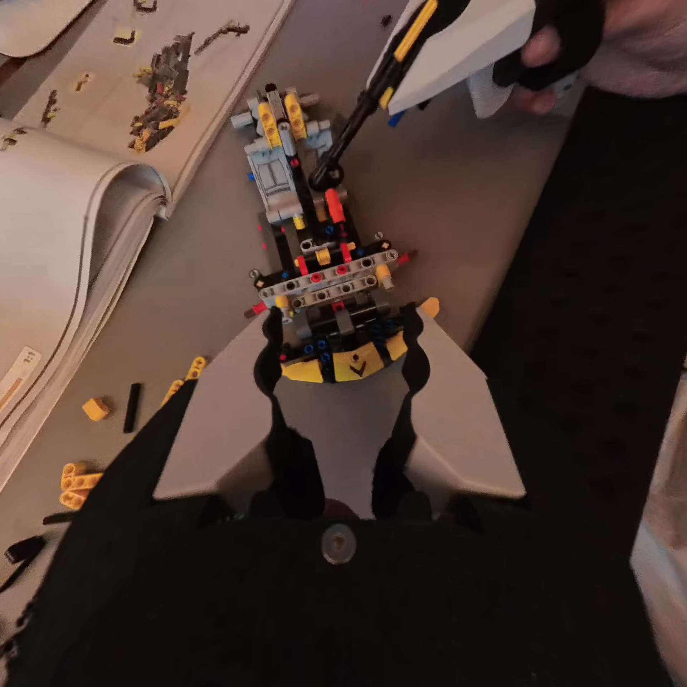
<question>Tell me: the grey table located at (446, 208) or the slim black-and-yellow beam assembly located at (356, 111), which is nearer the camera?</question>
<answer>The slim black-and-yellow beam assembly.</answer>
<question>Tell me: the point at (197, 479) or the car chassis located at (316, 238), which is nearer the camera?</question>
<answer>The point at (197, 479).</answer>
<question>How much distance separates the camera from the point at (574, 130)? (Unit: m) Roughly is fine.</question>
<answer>0.21 m.</answer>
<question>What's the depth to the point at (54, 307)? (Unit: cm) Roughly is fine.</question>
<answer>20 cm.</answer>
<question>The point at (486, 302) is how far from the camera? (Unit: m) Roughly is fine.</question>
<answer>0.19 m.</answer>
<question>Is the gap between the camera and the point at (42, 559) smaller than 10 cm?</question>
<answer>No.</answer>
